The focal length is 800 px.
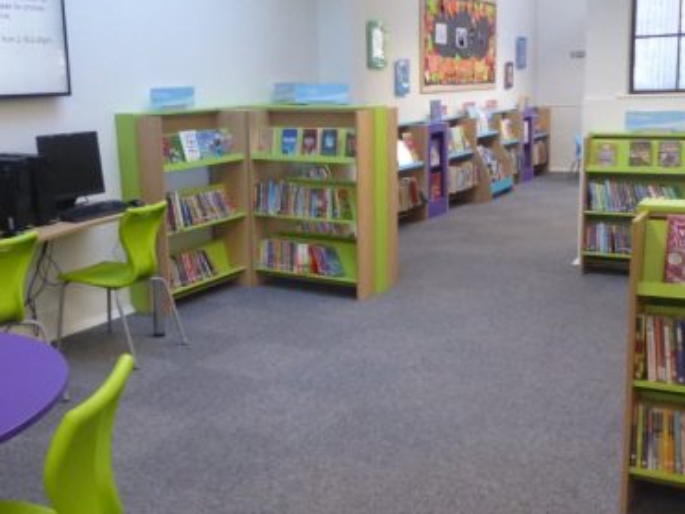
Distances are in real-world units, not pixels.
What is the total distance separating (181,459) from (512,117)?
8.96 m

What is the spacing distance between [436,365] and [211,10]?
327cm

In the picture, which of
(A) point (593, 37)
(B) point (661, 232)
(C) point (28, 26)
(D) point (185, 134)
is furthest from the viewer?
(A) point (593, 37)

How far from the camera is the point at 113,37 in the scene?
5.17 m

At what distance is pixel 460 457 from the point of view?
336cm

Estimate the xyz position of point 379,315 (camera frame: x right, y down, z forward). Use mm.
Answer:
(242, 389, 5394)

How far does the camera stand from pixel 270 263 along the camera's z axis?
6087mm

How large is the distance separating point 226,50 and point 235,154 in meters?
0.90

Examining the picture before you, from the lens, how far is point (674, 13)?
258 inches

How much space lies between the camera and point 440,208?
9249mm

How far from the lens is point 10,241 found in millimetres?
3513

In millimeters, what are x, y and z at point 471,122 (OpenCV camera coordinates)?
(1577, -1645, 9948)

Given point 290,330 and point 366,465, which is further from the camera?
point 290,330

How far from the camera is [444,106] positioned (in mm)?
9657

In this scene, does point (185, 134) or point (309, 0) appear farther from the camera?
point (309, 0)

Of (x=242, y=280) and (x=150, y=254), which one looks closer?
(x=150, y=254)

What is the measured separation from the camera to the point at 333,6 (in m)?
7.20

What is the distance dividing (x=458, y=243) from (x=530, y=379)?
140 inches

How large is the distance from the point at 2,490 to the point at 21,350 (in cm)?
117

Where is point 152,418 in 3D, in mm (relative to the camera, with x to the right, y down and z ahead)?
(-900, 763, 3743)

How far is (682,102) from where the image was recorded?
6.36 meters

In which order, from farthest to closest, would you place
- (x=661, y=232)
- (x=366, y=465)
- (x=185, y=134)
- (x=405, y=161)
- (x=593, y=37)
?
(x=405, y=161), (x=593, y=37), (x=185, y=134), (x=366, y=465), (x=661, y=232)

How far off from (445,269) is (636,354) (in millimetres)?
3893
